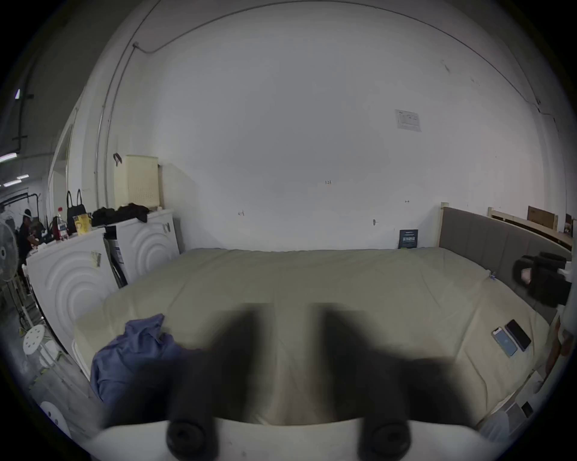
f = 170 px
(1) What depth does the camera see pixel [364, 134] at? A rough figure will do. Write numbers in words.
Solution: One hundred centimetres
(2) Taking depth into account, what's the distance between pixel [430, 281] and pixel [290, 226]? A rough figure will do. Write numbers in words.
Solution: Ninety-five centimetres
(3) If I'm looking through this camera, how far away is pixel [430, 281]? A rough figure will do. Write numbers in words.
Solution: Fifty-nine centimetres
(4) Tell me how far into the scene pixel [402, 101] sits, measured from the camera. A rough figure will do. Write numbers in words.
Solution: Eighty-seven centimetres
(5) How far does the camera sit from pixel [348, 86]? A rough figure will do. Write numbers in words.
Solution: Ninety-one centimetres
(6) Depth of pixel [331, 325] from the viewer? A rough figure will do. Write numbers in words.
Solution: Forty-eight centimetres
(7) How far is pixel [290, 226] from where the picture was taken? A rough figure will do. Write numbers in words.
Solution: One hundred twenty-two centimetres
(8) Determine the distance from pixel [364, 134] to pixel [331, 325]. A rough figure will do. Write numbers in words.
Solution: One hundred eighteen centimetres
